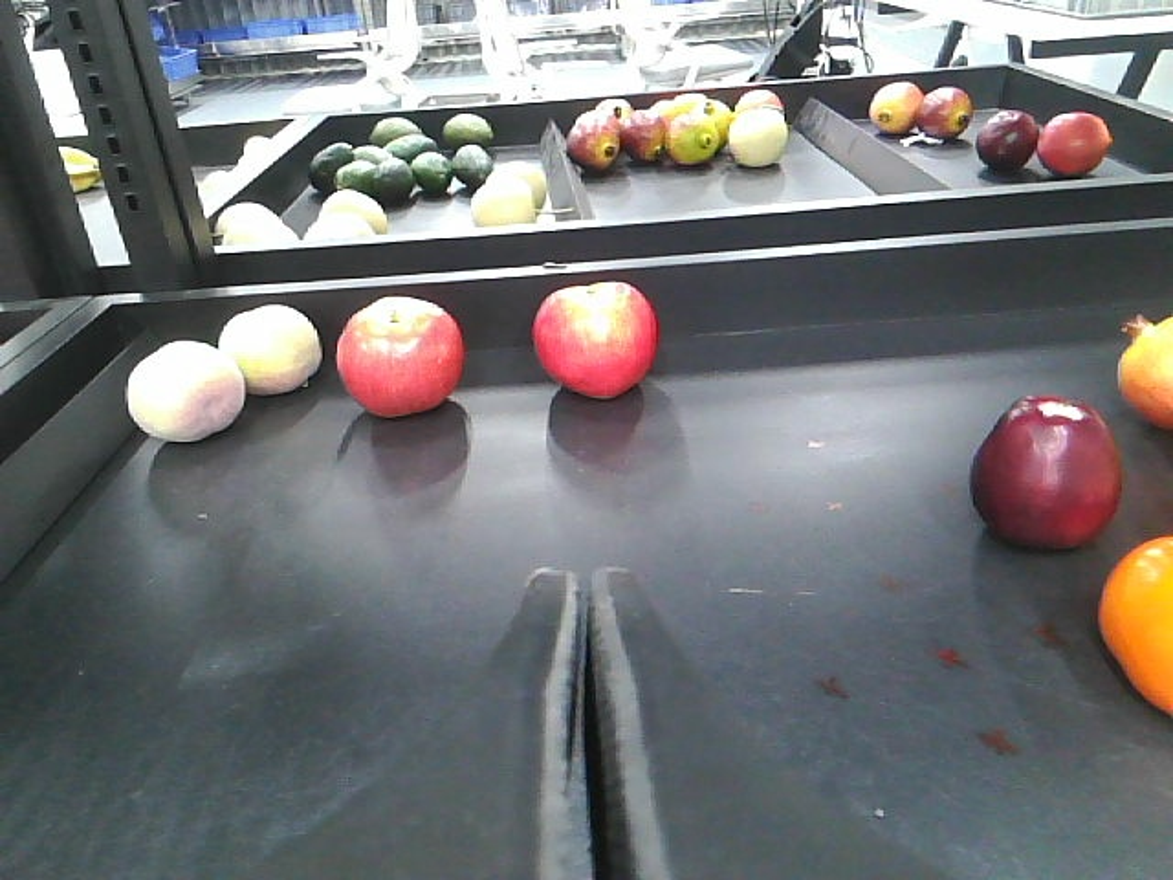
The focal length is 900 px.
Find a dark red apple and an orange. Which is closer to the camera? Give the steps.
Dark red apple: at (1045, 470), depth ~ 49.4 cm
Orange: at (1146, 626), depth ~ 40.9 cm
Comparison: 40.9 < 49.4
Closer to the camera: orange
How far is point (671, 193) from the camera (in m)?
1.250
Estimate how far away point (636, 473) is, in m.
0.640
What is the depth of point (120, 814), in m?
0.411
